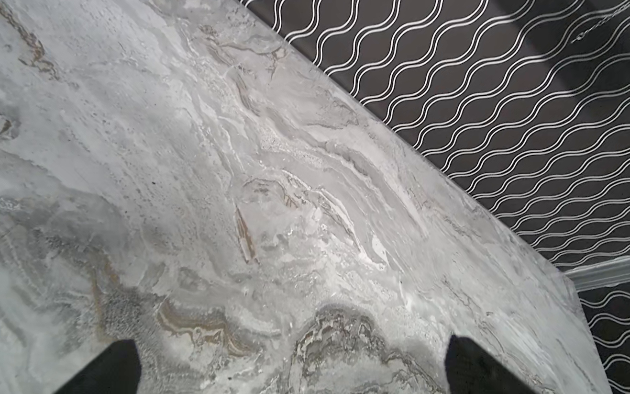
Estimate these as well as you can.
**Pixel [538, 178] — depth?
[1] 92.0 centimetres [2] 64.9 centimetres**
2

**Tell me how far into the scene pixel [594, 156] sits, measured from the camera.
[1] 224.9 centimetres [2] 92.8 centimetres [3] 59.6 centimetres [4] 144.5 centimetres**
3

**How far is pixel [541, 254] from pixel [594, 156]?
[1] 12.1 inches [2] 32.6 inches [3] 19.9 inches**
1

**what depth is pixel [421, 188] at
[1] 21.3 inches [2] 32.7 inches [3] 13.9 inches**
1

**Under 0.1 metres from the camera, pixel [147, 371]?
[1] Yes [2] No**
2

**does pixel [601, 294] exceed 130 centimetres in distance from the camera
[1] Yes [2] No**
2

